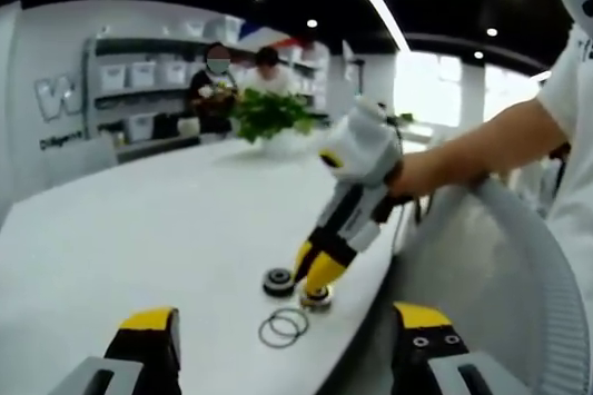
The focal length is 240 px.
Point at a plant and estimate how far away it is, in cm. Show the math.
Location: (263, 115)
Endpoints: (235, 117), (305, 107)
Size in pixels = sqrt((305 - 235)**2 + (117 - 107)**2) = 71 px
Actual size ~ 29.0 cm
Depth = focal length * actual size / size in pixels = 240 * 29.0 / 71 = 98.0 cm
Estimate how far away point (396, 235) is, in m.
0.416
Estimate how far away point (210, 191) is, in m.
0.632
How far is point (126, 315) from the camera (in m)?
0.231
